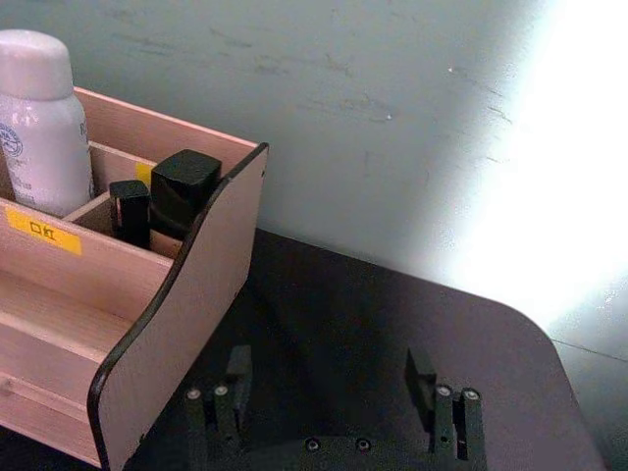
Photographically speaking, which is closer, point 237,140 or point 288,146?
point 237,140

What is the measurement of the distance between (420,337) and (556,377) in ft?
0.431

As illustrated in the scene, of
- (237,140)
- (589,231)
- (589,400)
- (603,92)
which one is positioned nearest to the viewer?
(237,140)

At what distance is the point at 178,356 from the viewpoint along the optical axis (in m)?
0.246

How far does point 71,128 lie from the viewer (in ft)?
0.723

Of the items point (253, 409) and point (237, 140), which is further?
point (237, 140)

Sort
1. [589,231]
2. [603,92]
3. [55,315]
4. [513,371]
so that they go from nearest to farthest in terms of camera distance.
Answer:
[55,315] < [603,92] < [513,371] < [589,231]

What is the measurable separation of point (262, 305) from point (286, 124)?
176mm

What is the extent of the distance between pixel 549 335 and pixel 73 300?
49.4 cm

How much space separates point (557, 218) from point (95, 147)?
0.408m

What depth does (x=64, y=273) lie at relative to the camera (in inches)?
9.43

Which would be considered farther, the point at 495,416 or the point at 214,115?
the point at 214,115

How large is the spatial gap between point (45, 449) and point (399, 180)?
0.344 metres

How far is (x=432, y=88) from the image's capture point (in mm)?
336

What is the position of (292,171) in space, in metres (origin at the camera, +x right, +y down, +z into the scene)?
(-0.020, -0.067, 0.405)

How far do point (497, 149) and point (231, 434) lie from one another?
335 millimetres

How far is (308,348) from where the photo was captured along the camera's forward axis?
0.314 meters

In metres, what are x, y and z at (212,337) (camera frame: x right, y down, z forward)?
(-0.078, 0.080, 0.304)

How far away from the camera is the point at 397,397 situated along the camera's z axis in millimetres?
297

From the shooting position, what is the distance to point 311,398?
10.98 inches

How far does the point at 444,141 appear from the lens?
0.359m

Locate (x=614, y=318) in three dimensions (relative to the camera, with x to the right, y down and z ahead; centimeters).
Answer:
(33.9, 9.3, 42.8)

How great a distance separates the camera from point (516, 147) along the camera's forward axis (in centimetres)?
34.9
